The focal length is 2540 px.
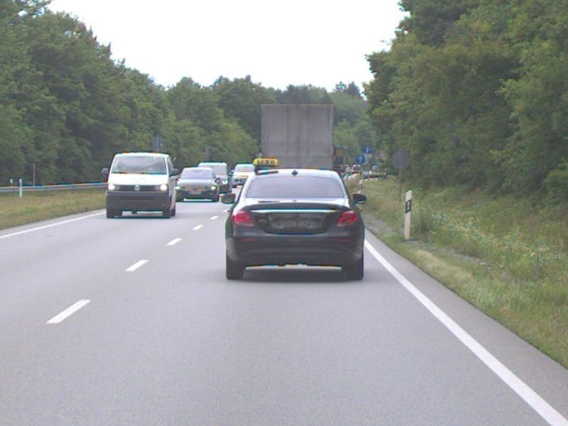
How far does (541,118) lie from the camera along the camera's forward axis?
68580 millimetres

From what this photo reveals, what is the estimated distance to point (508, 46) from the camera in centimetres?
6881

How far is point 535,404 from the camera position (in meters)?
16.3

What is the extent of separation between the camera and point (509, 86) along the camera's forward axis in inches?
2708

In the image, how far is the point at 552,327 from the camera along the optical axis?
931 inches
